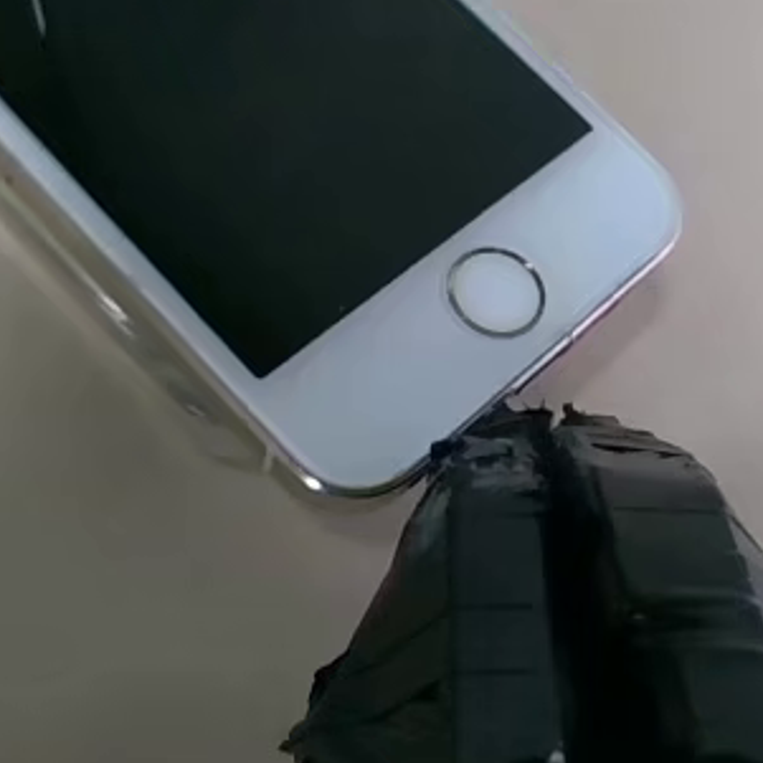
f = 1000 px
[request] Find the depth of the round button located at (x=498, y=292).
[reply] 111 mm
[request] Do you know how wide the round button located at (x=498, y=292) is?
[reply] 11 mm
